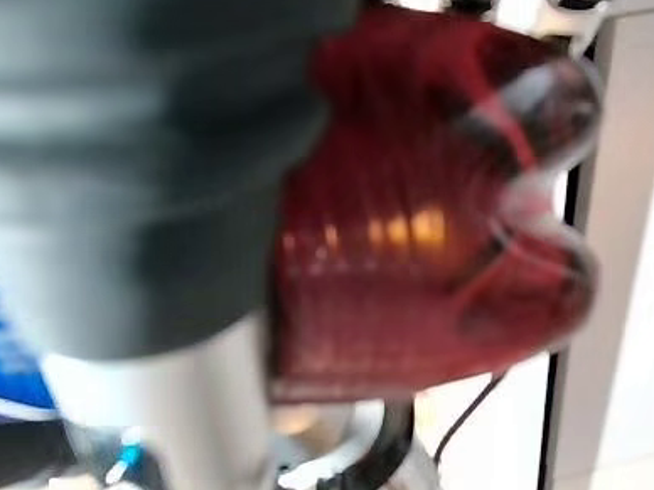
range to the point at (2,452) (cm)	12.0
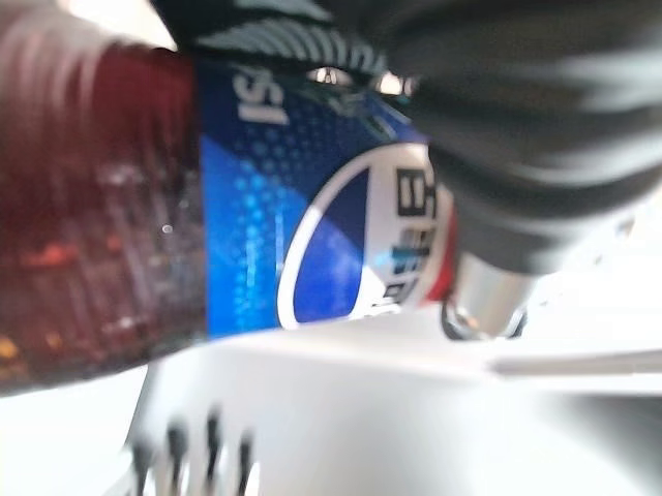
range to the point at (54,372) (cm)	6.2
